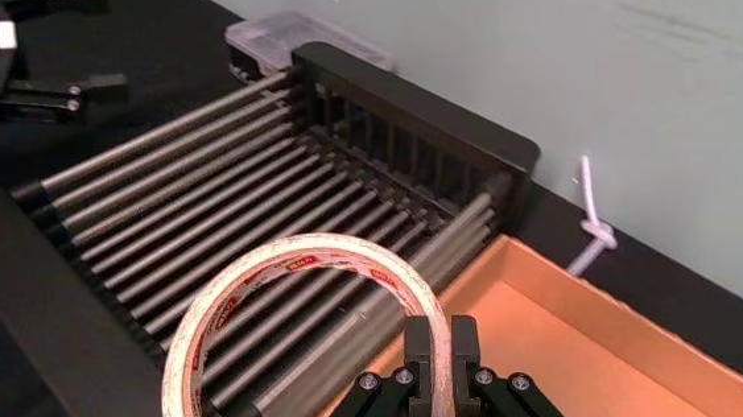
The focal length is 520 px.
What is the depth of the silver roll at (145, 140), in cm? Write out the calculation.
Actual size ≈ 17.3 cm
Endpoints: (46, 189), (283, 74)
Apparent size = √((283 − 46)² + (189 − 74)²) = 263 px
Depth = focal length × actual size / apparent size = 520 × 17.3 / 263 = 34.2 cm
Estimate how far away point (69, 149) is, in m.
0.439
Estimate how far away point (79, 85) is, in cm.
30.1
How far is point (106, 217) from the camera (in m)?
0.337
